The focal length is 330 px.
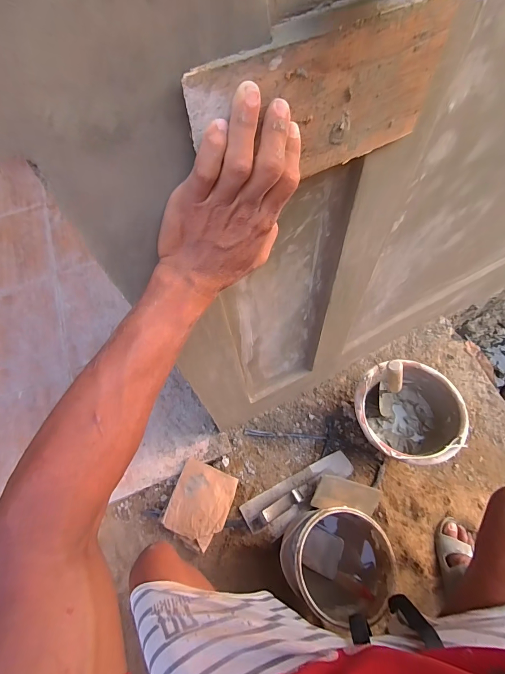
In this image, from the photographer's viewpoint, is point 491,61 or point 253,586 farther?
point 253,586

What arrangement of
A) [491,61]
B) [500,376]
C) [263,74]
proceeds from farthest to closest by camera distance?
[500,376] > [491,61] > [263,74]

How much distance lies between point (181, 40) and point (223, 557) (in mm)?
867

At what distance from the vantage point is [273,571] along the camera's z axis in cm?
70.8

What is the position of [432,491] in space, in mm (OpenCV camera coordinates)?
(450, 384, 811)

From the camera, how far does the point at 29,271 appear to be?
109.7 centimetres

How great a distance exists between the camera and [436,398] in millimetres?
793

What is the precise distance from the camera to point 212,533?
0.74 m

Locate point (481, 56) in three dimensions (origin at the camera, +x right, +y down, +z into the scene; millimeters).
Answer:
(220, -269, 312)

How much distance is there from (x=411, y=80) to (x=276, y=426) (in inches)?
29.84

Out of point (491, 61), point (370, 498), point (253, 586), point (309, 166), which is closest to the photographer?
point (309, 166)

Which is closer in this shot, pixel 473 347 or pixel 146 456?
pixel 146 456

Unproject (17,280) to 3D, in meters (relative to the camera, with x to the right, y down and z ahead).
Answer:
(-0.784, -0.187, 1.085)

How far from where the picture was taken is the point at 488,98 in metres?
0.37

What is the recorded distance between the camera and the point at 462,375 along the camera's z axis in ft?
3.07

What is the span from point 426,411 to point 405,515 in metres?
0.25

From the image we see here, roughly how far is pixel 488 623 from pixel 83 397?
1.767 ft

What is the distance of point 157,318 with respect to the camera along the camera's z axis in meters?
0.27

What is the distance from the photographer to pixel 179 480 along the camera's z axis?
79.9 cm

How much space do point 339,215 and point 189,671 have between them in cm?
65.5

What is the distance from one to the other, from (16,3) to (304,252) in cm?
33.5

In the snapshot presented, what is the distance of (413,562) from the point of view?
73.1 centimetres

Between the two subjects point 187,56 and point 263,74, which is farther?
point 263,74
